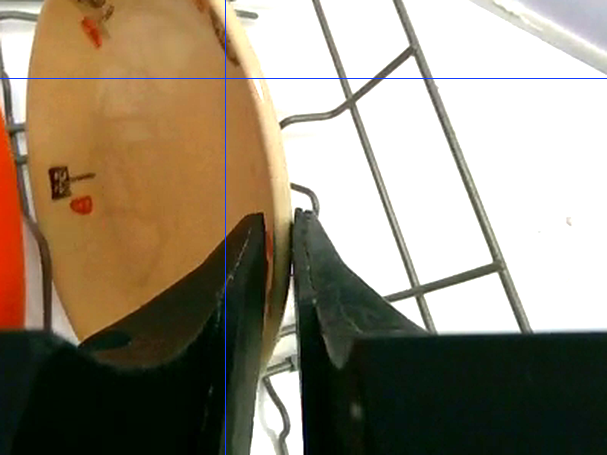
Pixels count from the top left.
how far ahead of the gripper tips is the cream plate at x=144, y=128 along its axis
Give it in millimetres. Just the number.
51

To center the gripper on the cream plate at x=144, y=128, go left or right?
left

